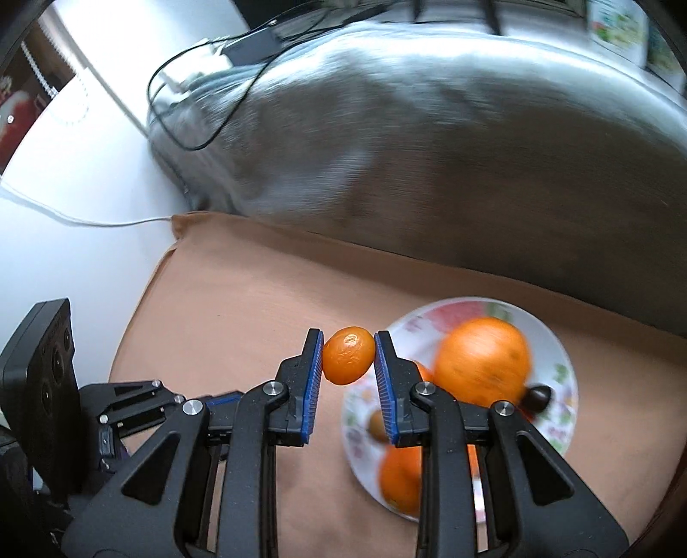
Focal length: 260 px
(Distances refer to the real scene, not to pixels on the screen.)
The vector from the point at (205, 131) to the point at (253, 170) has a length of 6.8cm.
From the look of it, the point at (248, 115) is 17.3cm from the camera.
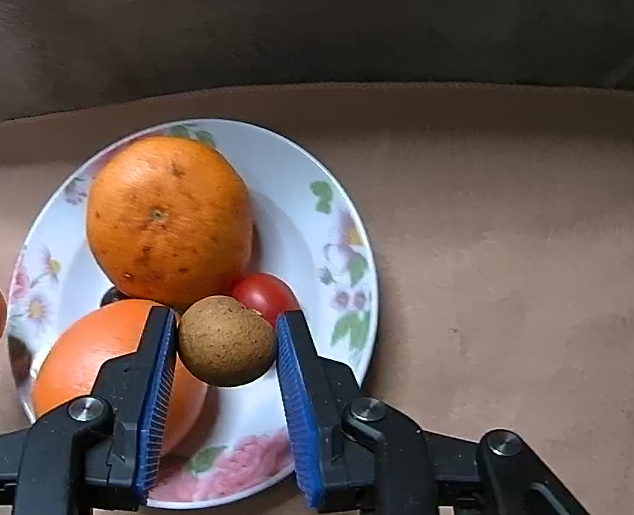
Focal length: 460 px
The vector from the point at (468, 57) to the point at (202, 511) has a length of 24.3cm.
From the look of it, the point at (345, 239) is 18.7cm from the camera.
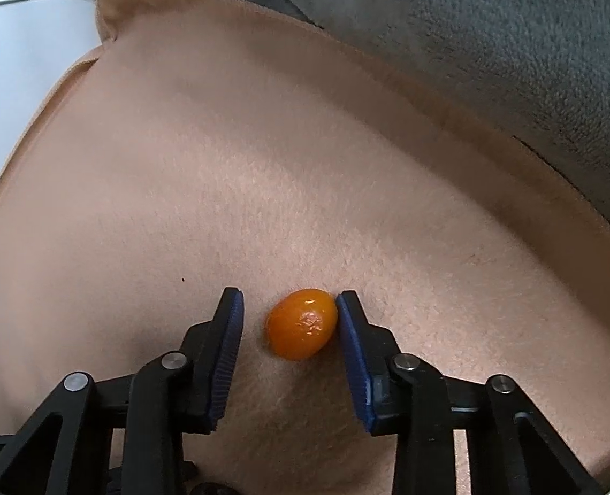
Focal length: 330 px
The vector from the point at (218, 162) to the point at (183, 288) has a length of 6.2cm.
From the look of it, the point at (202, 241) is 14.7cm from the camera.
